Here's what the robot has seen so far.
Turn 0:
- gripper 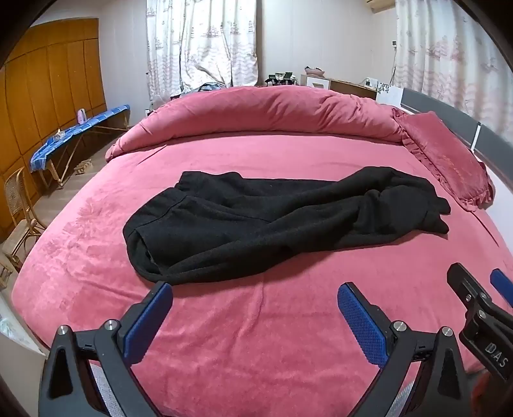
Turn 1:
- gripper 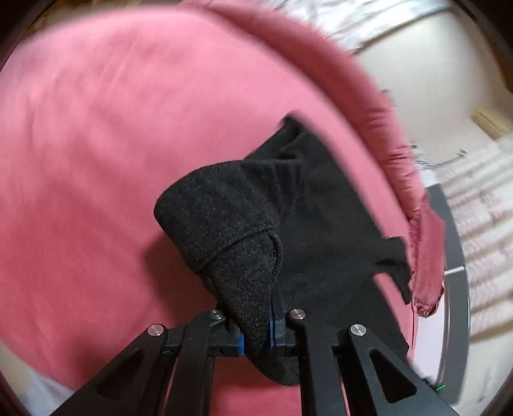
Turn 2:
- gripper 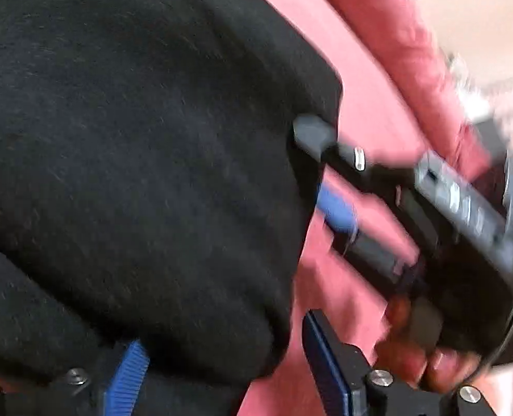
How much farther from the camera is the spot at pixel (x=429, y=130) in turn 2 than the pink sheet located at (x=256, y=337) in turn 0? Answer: 30 inches
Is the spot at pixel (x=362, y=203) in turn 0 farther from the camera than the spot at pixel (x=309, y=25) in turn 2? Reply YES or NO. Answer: NO
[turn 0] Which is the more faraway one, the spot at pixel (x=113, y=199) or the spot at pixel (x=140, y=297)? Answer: The spot at pixel (x=113, y=199)
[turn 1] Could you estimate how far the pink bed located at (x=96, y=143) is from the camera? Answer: About 5 inches
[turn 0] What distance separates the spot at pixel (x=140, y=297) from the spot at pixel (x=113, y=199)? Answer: About 14 inches
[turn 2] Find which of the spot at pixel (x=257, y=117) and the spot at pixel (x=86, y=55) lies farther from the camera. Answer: The spot at pixel (x=257, y=117)
